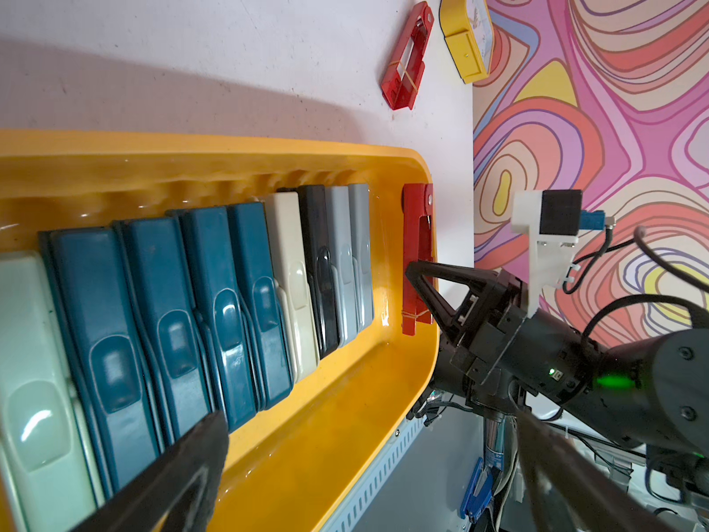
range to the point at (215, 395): 190 millimetres
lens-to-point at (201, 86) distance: 199 millimetres
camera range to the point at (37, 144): 98 millimetres
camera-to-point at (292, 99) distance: 255 millimetres
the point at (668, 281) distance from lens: 514 millimetres
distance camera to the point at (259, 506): 225 millimetres
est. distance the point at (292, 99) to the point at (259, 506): 302 millimetres
